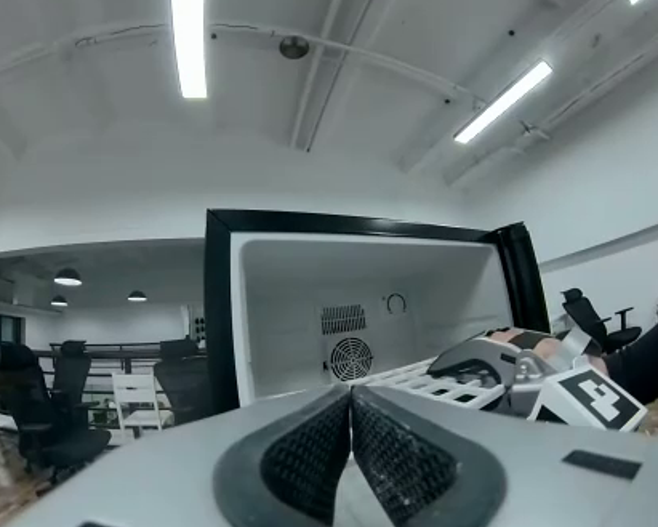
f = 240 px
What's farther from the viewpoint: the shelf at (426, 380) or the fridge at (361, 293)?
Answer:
I think the fridge.
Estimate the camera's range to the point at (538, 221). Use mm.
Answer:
Approximately 2665 millimetres.
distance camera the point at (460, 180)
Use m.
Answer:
Around 3.574 metres.
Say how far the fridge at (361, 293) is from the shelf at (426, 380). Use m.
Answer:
Roughly 0.238 metres in a straight line.
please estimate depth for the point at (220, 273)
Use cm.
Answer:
18.7 centimetres or so.
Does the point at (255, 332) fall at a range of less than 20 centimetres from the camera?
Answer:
No.
